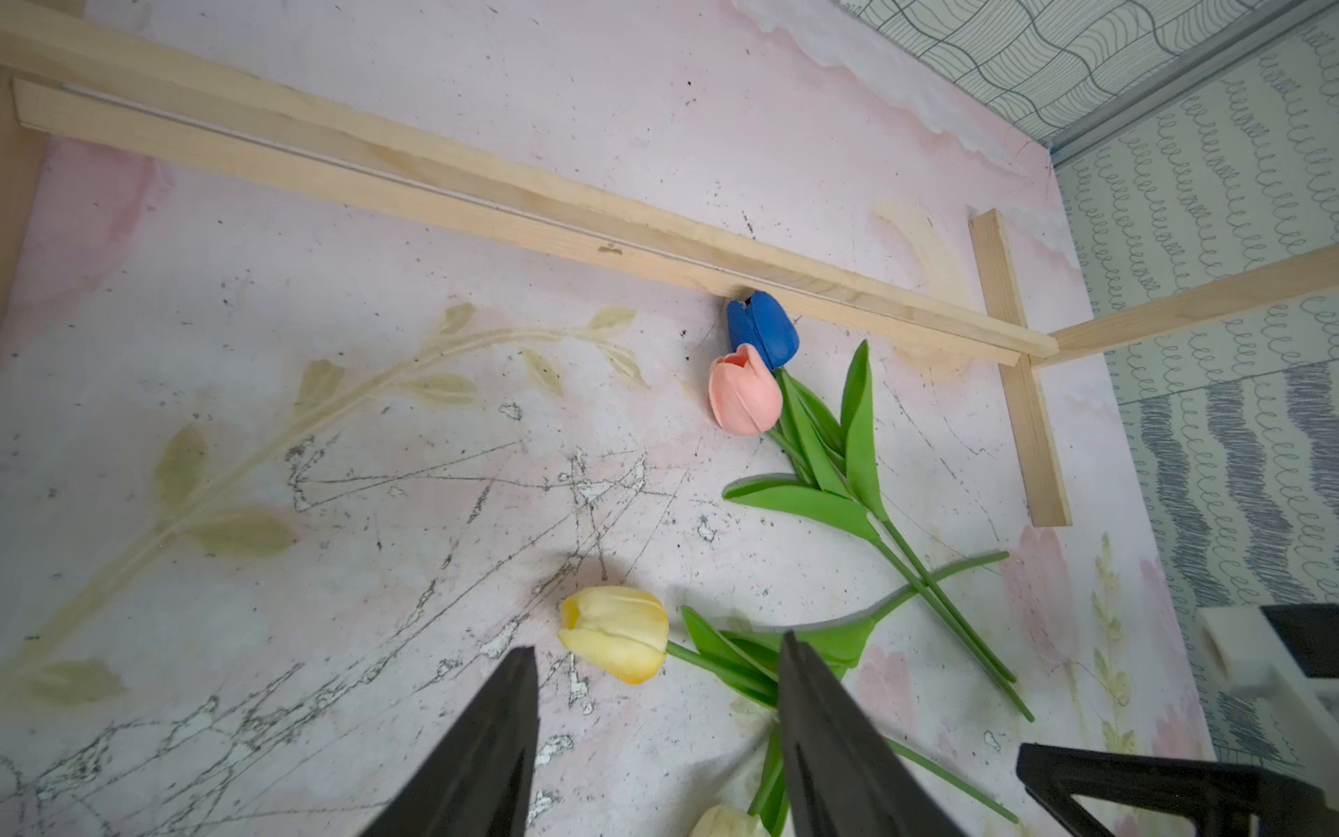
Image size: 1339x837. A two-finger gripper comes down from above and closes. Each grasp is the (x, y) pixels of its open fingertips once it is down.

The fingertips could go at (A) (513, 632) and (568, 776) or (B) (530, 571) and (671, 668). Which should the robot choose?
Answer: B

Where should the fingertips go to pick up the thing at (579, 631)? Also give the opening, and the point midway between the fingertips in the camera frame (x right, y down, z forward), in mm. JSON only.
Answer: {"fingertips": [[587, 704], [614, 557]], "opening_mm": 54, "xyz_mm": [-25, 87, 198]}

